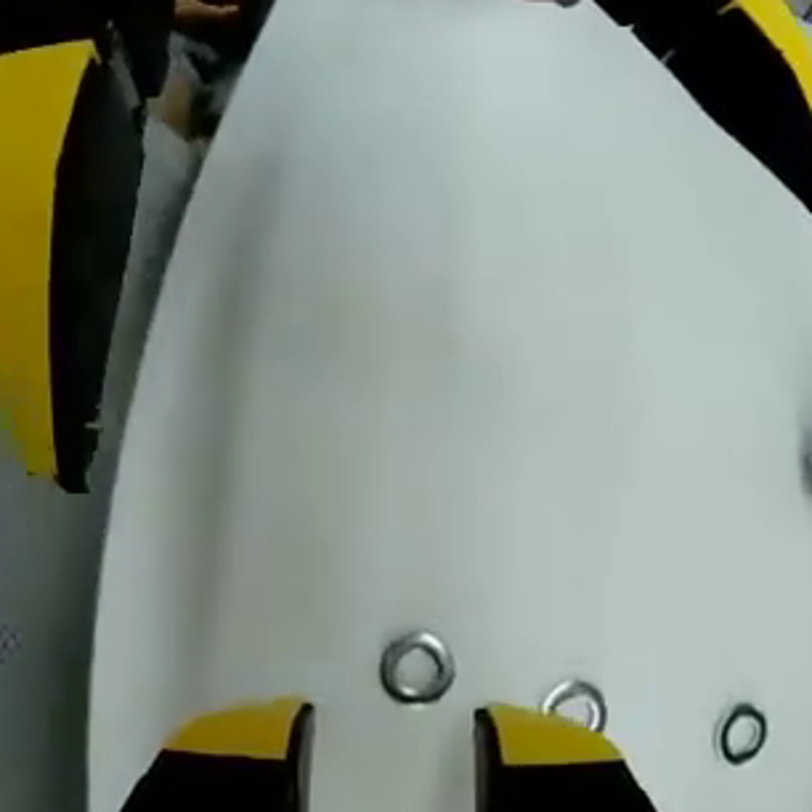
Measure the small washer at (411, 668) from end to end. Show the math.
Actual size ~ 1.9 cm
Endpoints: (380, 668), (455, 668)
Size in pixels = 455 - 380 = 75 px
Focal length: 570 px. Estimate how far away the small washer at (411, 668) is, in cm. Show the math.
Distance from the camera = focal length * actual size / size in pixels = 570 * 1.9 / 75 = 14.4 cm
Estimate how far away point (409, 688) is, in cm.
13.7
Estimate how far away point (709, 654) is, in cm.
13.3
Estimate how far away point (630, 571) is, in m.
0.142
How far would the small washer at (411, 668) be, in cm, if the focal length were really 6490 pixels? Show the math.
Distance from the camera = focal length * actual size / size in pixels = 6490 * 1.9 / 75 = 164.4 cm
